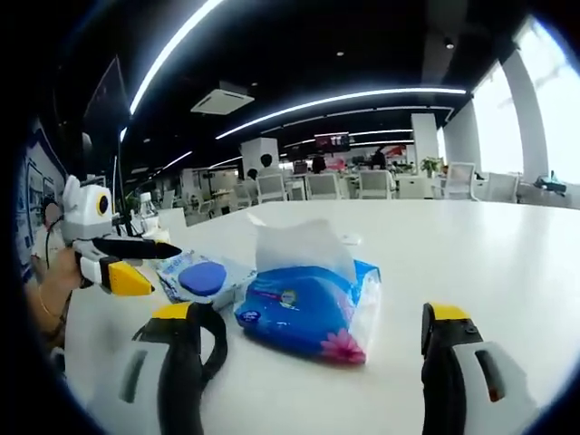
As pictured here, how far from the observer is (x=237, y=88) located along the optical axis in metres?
2.63

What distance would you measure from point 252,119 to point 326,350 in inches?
184.94

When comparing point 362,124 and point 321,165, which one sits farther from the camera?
point 362,124

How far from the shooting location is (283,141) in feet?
17.09

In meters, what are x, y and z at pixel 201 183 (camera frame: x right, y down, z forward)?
(-2.921, -1.145, 4.842)

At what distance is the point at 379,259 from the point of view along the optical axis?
0.32m

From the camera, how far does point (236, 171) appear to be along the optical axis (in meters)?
5.02

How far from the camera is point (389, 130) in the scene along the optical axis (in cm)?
475.0

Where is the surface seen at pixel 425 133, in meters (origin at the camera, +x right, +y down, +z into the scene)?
(3.278, -2.454, 4.088)

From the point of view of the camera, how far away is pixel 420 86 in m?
2.68

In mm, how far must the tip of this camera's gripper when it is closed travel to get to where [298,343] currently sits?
52

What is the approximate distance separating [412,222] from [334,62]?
3326 mm

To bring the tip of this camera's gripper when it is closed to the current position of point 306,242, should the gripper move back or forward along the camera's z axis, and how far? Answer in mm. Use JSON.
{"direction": "forward", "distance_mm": 29}

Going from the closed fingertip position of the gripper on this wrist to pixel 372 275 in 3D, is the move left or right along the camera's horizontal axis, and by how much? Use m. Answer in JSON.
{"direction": "right", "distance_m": 0.056}

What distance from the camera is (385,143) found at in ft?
16.09

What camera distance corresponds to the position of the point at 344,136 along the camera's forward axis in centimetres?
345.0

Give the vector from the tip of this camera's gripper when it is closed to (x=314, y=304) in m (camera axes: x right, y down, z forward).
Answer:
(-0.003, 0.014, 0.029)

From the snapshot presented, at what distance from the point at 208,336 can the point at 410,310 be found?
0.756 ft

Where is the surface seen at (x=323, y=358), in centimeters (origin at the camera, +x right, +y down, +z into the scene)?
(1.6, 12.1, 14.3)

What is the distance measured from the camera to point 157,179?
14.217ft

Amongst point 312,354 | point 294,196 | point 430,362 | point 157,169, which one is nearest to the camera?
point 430,362

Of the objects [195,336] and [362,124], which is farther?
[362,124]

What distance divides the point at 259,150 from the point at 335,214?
4.34 metres

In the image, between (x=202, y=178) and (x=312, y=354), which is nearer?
(x=312, y=354)

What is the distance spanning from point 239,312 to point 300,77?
3802mm

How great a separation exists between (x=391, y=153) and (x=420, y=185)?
2.84 m

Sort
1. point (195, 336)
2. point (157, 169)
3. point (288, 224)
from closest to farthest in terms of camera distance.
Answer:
point (195, 336), point (288, 224), point (157, 169)
